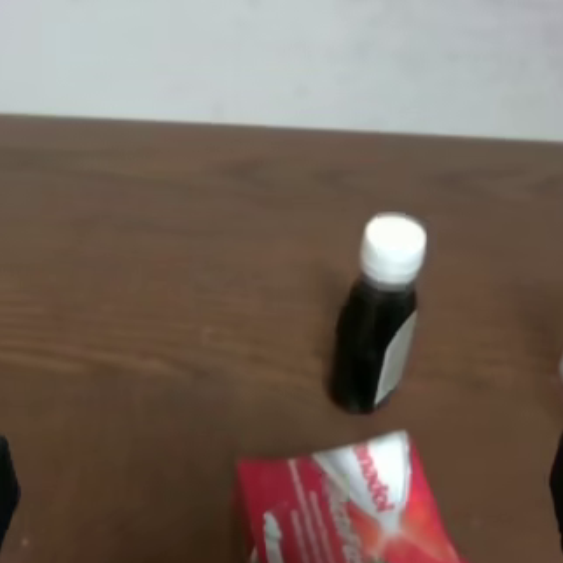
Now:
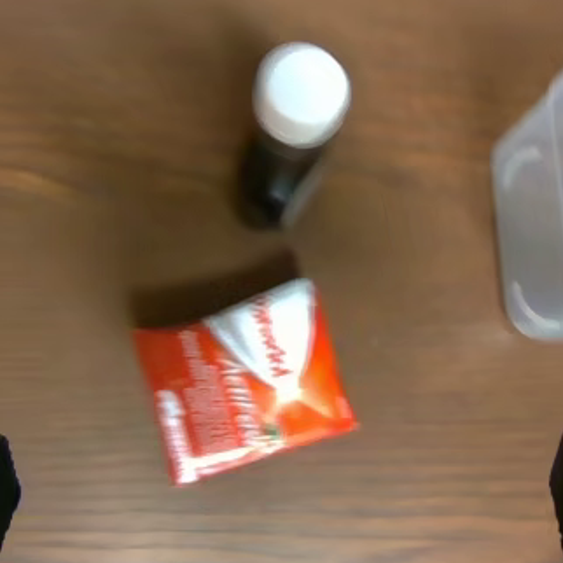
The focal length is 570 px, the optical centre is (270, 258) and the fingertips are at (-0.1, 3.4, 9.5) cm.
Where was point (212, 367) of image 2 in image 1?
[316, 494]
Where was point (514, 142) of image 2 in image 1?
out of view
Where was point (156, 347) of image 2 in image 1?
[264, 472]
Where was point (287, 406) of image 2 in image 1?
[393, 543]
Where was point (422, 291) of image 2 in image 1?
[517, 476]
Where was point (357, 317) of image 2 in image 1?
[454, 496]
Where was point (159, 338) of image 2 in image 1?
[269, 464]
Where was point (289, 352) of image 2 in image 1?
[390, 488]
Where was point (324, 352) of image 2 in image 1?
[424, 495]
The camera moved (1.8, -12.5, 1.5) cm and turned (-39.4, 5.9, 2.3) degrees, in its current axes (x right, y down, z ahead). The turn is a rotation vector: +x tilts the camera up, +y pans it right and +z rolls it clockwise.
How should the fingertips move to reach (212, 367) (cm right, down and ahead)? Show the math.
In image 1: (316, 494)
Lens distortion: small
Without the rotation = (316, 494) rotated by (39.4, -5.9, -2.3) degrees = (255, 84)
Disparity in y = 84 - 367 = -283 px
Pixels from centre = 84 - 258 = -174 px
Depth = (focal length · move down - pixels from centre · move ahead) / disparity = (570 · (-12.5) - (-174) · 1.5) / (-283) = (-7125 - (-261)) / (-283) = -6864 / (-283) = 24.3 cm
Right of the camera = (x - centre x) · depth / focal length = (212 - 270) · 24.3 / 570 = -2.5 cm
Down from the camera = (y - centre y) · depth / focal length = (367 - 258) · 24.3 / 570 = 4.6 cm
From the fingertips = (right, down, depth) - fingertips = (-2.5, 4.6, 24.3) - (-0.1, 3.4, 9.5) = (-2.4, 1.2, 14.8) cm
Between the fingers? no
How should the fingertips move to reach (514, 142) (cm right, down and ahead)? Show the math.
In image 1: out of view, so can't triangulate
Estimated depth ≈ 28.8 cm
Right of the camera = (x - centre x) · depth / focal length = (514 - 270) · 28.8 / 570 = 12.3 cm
Down from the camera = (y - centre y) · depth / focal length = (142 - 258) · 28.8 / 570 = -5.9 cm
From the fingertips = (right, down, depth) - fingertips = (12.3, -5.9, 28.8) - (-0.1, 3.4, 9.5) = (12.4, -9.3, 19.3) cm
Between the fingers? no
